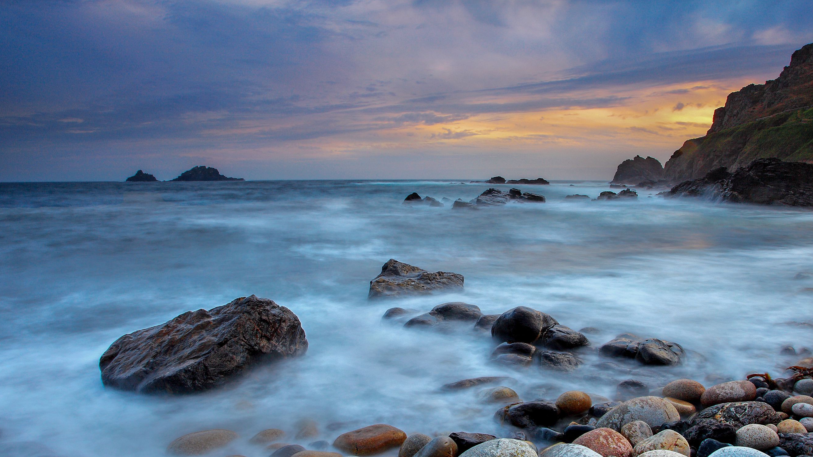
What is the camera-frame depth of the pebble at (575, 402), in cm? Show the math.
Edges: (555, 403), (592, 403)
Physical span parallel to the image plane ≈ 26.7 cm
Span in the image = 592 − 555 = 37 px
Focal length ≈ 500 px
Distance from the camera = focal length × physical span / span in the image = 500 × 26.7 / 37 = 360.8 cm
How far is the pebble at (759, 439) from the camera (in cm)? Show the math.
Edges: (735, 437), (779, 439)
Physical span parallel to the image plane ≈ 24.6 cm
Span in the image = √((779 − 735)² + (439 − 437)²) = 44 px
Distance from the camera = focal length × physical span / span in the image = 500 × 24.6 / 44 = 279.5 cm
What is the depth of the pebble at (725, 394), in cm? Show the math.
Edges: (701, 396), (756, 388)
Physical span parallel to the image plane ≈ 40.1 cm
Span in the image = √((756 − 701)² + (396 − 388)²) = 56 px
Distance from the camera = focal length × physical span / span in the image = 500 × 40.1 / 56 = 358.0 cm
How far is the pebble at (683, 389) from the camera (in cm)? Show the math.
Edges: (665, 385), (703, 393)
Physical span parallel to the image plane ≈ 29.0 cm
Span in the image = √((703 − 665)² + (393 − 385)²) = 39 px
Distance from the camera = focal length × physical span / span in the image = 500 × 29.0 / 39 = 371.8 cm
